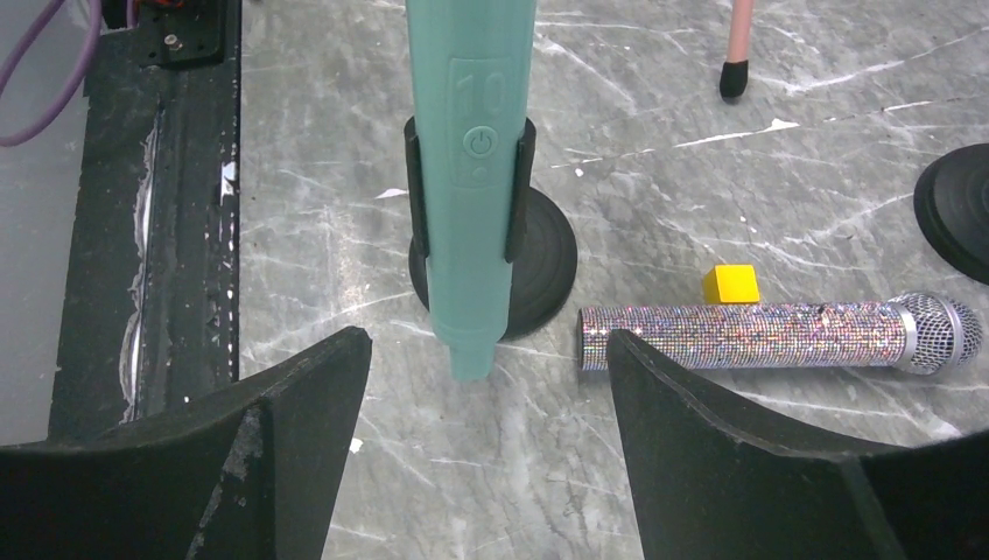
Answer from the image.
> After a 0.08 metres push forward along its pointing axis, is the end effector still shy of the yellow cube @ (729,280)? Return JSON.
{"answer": true}
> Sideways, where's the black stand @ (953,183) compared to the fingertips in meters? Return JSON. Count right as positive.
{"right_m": 0.320}
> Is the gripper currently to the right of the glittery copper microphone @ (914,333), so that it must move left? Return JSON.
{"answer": false}
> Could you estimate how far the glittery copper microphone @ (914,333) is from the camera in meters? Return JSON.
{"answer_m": 0.286}
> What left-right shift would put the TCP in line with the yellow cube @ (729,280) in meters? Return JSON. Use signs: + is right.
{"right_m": 0.148}
